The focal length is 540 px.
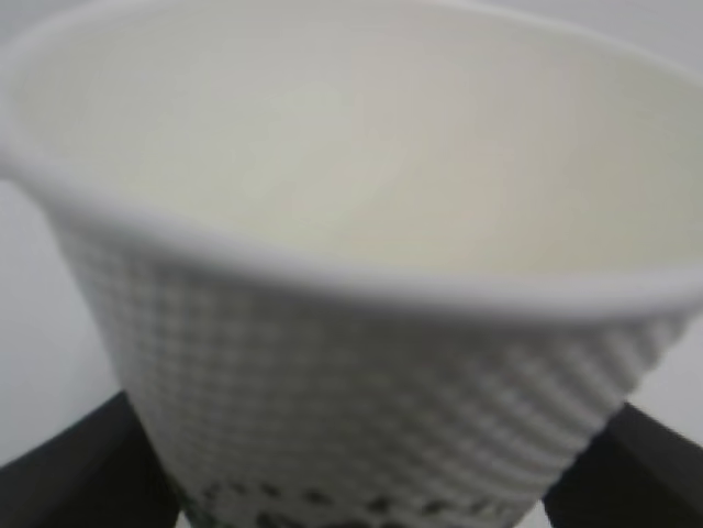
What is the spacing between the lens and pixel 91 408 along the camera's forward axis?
0.514ft

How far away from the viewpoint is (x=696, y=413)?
0.606ft

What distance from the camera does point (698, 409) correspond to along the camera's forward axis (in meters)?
0.186

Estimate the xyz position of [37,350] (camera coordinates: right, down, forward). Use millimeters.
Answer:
(-98, 33, 171)

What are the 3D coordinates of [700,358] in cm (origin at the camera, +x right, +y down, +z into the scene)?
(13.2, 4.2, 20.7)

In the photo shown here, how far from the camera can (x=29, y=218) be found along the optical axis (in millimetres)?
223

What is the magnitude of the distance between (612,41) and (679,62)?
4.7 cm

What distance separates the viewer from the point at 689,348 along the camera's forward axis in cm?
21.0

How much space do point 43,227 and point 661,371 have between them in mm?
244

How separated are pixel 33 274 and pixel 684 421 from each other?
0.231 meters

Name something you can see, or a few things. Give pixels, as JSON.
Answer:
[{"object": "cup", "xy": [352, 220]}]

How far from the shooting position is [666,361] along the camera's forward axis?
203 millimetres

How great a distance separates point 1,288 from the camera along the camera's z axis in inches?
7.47

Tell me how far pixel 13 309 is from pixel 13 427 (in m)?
0.049

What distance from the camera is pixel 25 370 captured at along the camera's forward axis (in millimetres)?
164
